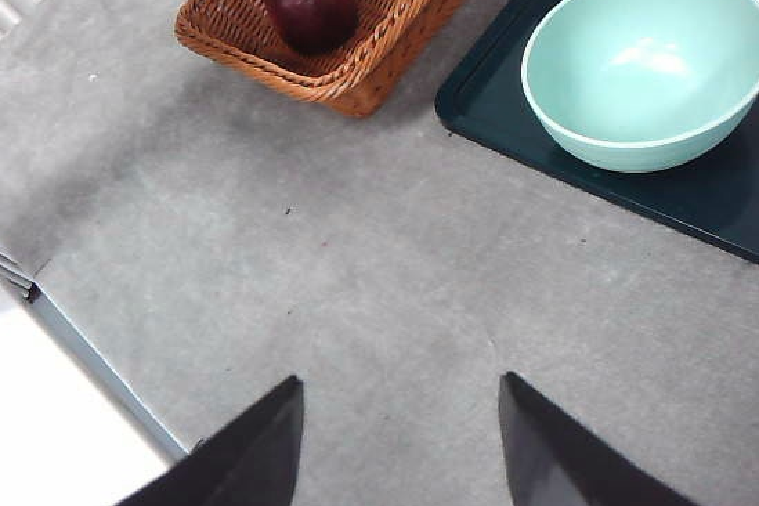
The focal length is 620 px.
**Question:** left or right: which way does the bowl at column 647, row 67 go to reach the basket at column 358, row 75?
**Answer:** left

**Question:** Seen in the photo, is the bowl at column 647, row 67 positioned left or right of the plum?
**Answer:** right

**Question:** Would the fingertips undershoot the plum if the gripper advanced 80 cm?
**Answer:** No

